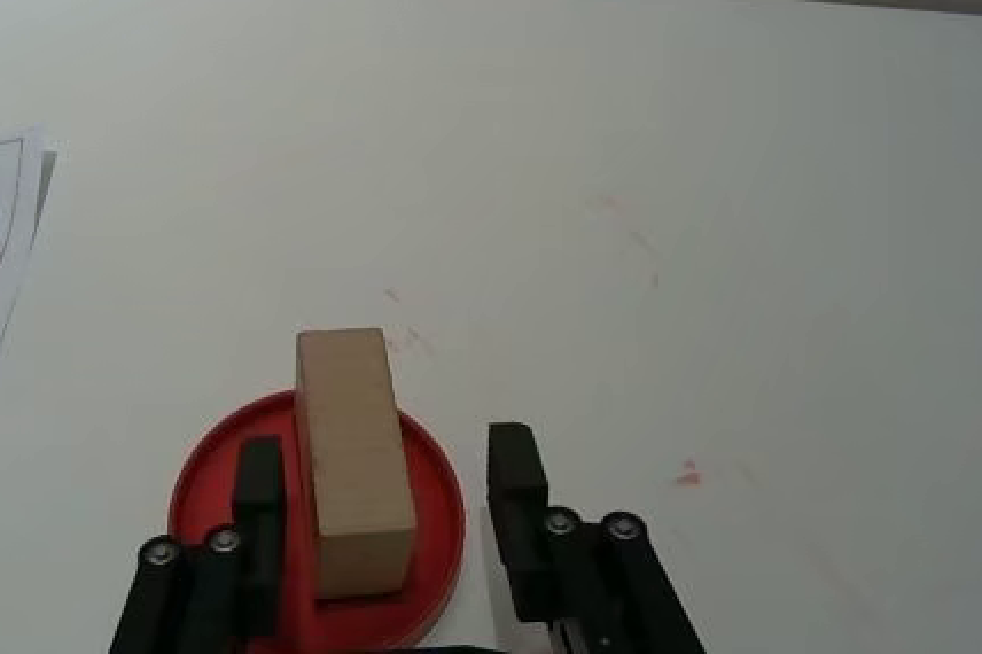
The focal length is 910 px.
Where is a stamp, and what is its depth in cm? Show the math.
Location: (345, 418)
Edges: (311, 468), (405, 457)
Size in the image = sqrt((405 - 311)^2 + (468 - 457)^2) = 95 px
True size: about 1.7 cm
Depth = focal length * true size / size in the image = 910 * 1.7 / 95 = 16.3 cm
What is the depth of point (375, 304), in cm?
24.2
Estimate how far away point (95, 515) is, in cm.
19.9
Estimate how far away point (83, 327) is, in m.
0.231
